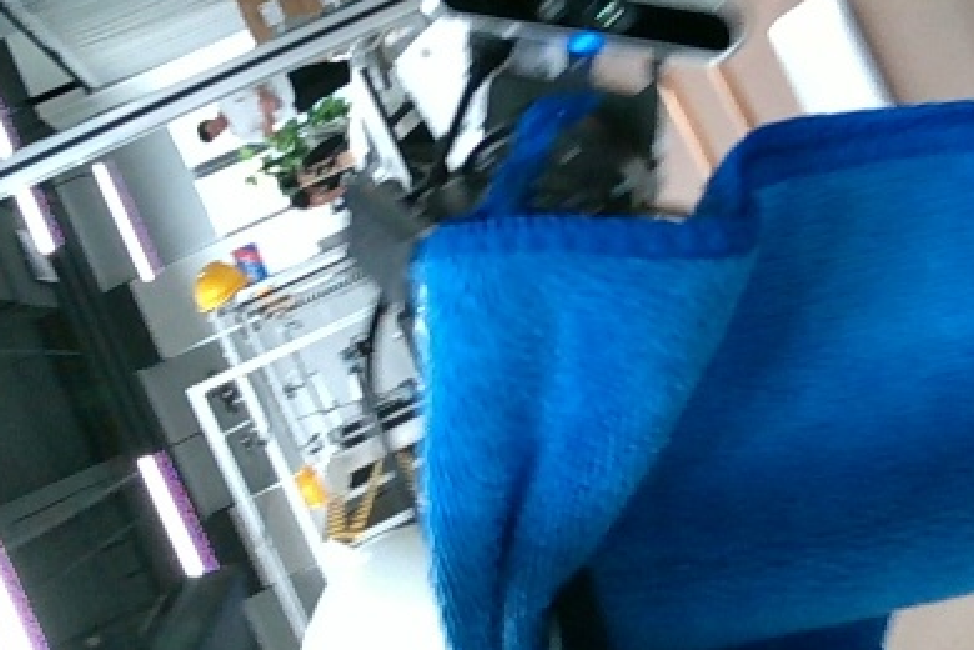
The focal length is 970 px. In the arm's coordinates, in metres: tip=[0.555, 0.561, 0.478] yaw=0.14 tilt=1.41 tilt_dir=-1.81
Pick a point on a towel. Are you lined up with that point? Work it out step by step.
Towel: at (822, 383)
Spot straight below the gripper: right of the image
Error right in the image ≈ -0.004 m
Error up in the image ≈ 0.024 m
Image right, in the arm's axes = (cos(yaw), sin(yaw)) = (cos(0.14), sin(0.14)) = (0.990, 0.140)
Image up, in the arm's axes = (-sin(yaw), cos(yaw)) = (-0.140, 0.990)
Move = error right × image right + error up × image up = -0.004 × (0.990, 0.140) + 0.024 × (-0.140, 0.990) = (-0.007, 0.023) m
New position = tip + move = (0.555, 0.561) + (-0.007, 0.023) = (0.548, 0.584) m
Length of the move = √((-0.007)² + 0.023²) = 0.024 m
Lined up (within 0.02 m)? 0.024 ≥ 0.02, so no
